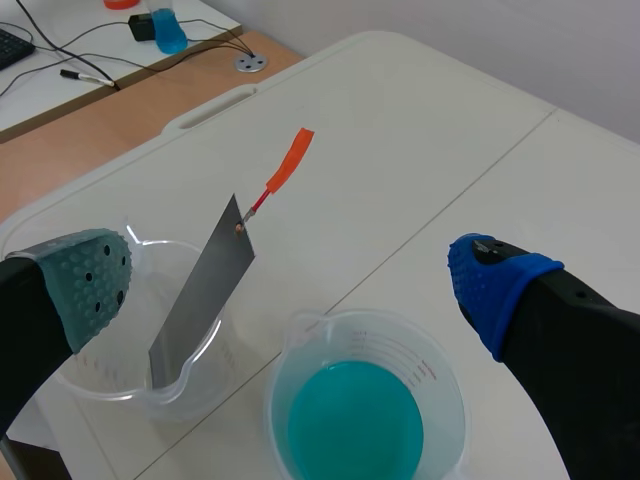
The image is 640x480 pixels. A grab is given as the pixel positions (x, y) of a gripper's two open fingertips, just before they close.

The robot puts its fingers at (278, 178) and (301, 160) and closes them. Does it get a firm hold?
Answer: No

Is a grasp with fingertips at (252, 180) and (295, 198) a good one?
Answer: Yes

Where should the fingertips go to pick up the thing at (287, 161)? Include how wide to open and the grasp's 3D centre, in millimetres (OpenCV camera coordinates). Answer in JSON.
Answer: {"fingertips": [[266, 162], [314, 173]], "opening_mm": 50, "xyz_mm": [-34, -67, 380]}

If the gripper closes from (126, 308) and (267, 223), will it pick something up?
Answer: Yes

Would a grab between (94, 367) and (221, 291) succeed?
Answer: No

